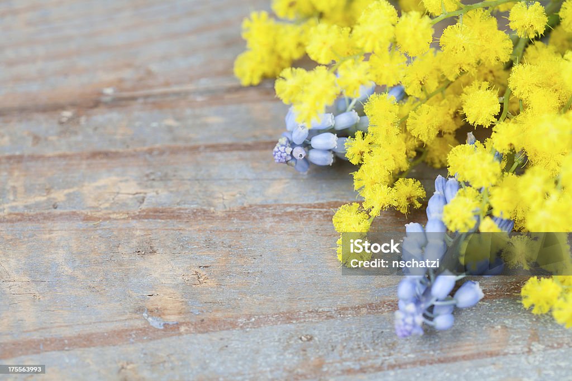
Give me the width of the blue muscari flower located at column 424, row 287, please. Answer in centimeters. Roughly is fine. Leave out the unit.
2
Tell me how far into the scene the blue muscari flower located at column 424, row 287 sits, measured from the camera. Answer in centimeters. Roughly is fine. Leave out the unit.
24
